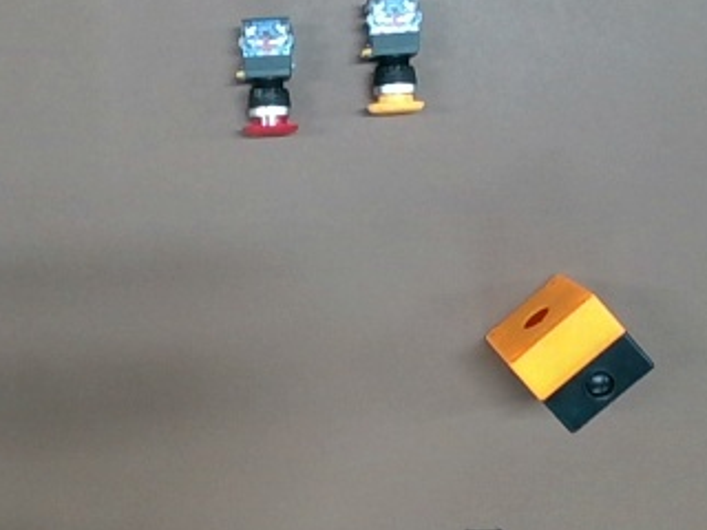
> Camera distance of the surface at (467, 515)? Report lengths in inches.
Approximately 26.3 in.
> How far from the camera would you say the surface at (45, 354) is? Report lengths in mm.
Approximately 621 mm.
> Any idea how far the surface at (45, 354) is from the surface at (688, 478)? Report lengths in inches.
Approximately 19.4 in.
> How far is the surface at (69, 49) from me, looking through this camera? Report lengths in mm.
Approximately 583 mm.
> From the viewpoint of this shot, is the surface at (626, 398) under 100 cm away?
Yes.
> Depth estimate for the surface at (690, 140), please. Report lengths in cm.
Approximately 62.8 cm.
